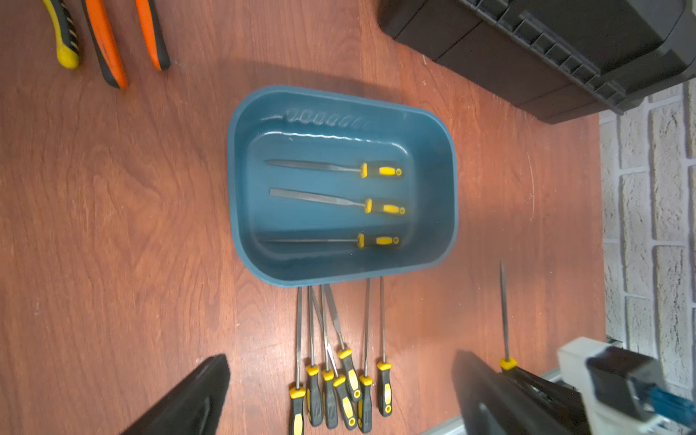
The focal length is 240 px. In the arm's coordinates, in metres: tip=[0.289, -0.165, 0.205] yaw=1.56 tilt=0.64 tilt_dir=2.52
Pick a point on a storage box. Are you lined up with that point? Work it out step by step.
Storage box: pixel (230, 180)
Spot straight below the gripper: (286, 289)
Error right in the image: about -0.045 m
Error up in the image: about 0.087 m
Image right, in the arm's axes = (cos(yaw), sin(yaw)) = (cos(1.56), sin(1.56)) = (0.011, 1.000)
Image up, in the arm's axes = (-sin(yaw), cos(yaw)) = (-1.000, 0.011)
Move = error right * image right + error up * image up = -0.045 * (0.011, 1.000) + 0.087 * (-1.000, 0.011) = (-0.087, -0.044) m
New position = tip + move = (0.289, -0.165) + (-0.087, -0.044) = (0.202, -0.209) m
Distance to move = sqrt((-0.087)^2 + (-0.044)^2) = 0.097 m
Lined up (within 0.02 m)? 0.097 >= 0.02, so no
